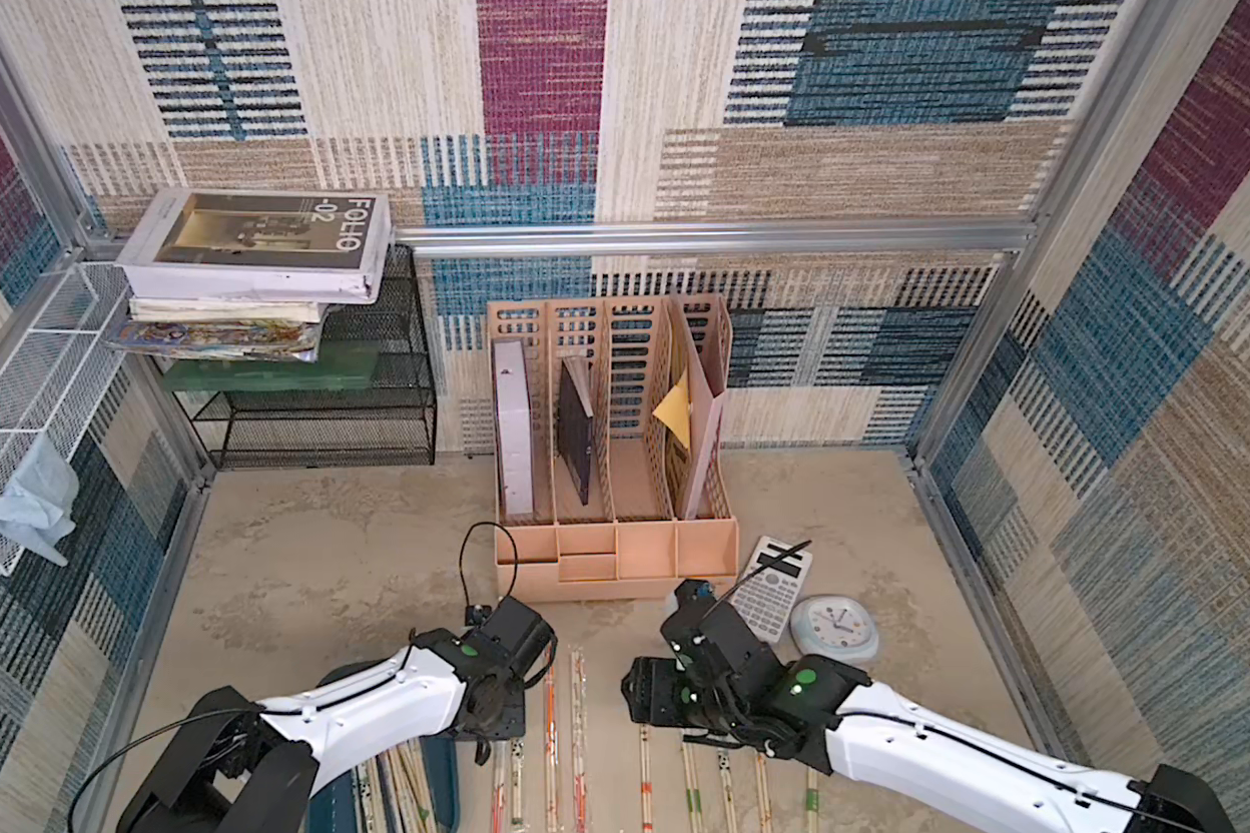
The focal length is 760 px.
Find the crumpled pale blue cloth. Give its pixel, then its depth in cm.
(37, 508), 67.6 cm
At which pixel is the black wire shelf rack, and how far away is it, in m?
(394, 424), 1.222 m
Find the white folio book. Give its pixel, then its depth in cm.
(306, 247), 84.7 cm
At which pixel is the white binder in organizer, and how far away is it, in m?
(511, 384), 1.039 m
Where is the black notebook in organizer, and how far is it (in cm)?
(573, 392), 106.9 cm
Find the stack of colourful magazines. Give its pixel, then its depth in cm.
(169, 329), 83.9 cm
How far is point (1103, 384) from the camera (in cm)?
88.1
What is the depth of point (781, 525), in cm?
115.1
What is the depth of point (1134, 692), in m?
0.851
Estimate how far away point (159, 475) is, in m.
1.174
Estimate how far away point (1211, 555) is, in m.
0.747
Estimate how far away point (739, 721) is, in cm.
62.1
